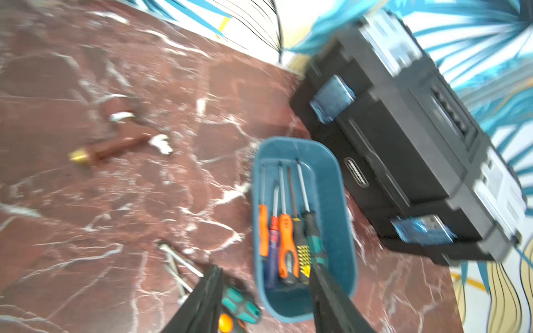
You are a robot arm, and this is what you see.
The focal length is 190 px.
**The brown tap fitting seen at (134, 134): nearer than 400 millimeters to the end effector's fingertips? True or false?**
true

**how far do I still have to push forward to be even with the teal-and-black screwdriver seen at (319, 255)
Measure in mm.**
155 millimeters

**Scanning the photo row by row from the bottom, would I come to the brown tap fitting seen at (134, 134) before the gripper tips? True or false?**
false

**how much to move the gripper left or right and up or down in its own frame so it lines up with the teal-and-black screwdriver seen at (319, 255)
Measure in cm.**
right: 9.1 centimeters, down: 18.2 centimeters

